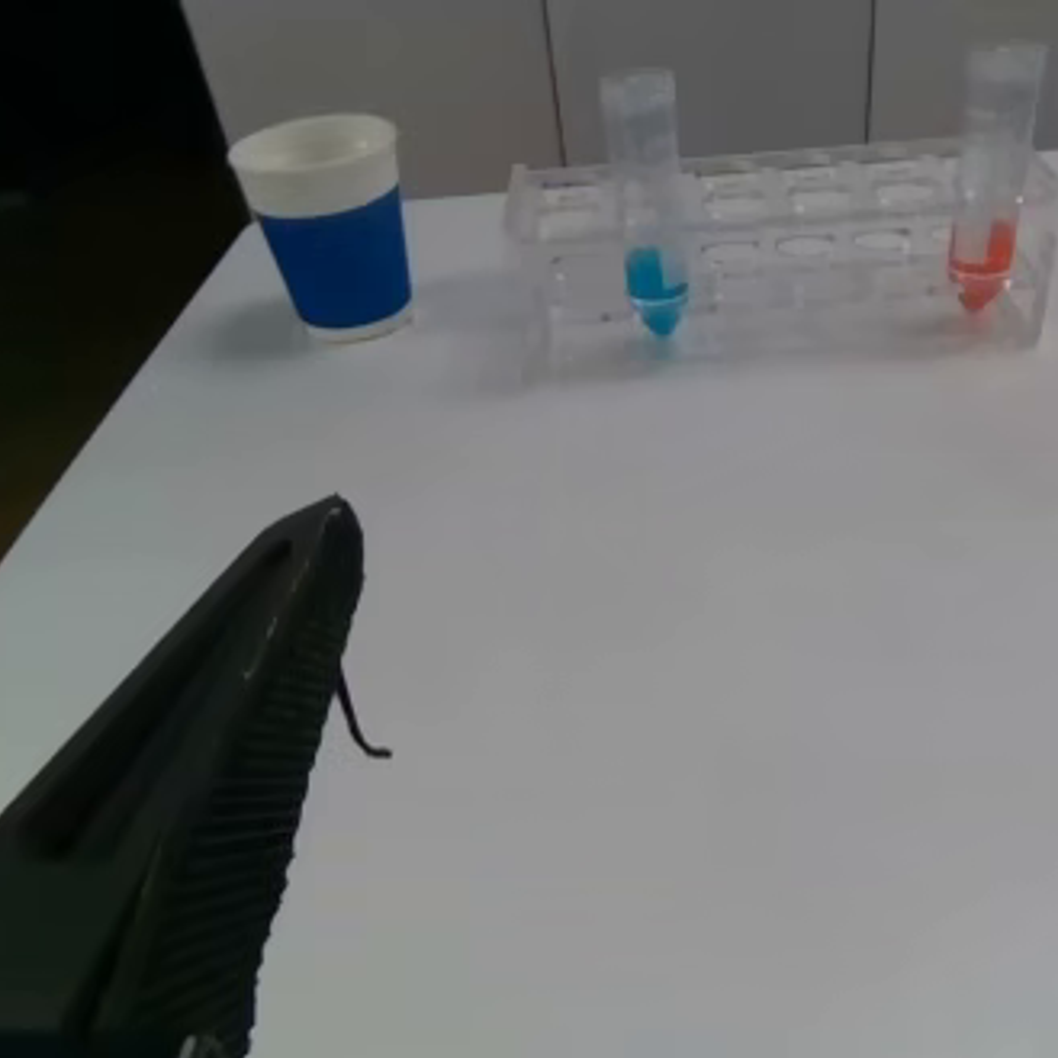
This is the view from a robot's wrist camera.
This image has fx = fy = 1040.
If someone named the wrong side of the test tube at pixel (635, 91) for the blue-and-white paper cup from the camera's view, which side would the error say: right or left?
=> right
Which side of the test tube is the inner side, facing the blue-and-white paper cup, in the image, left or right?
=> left
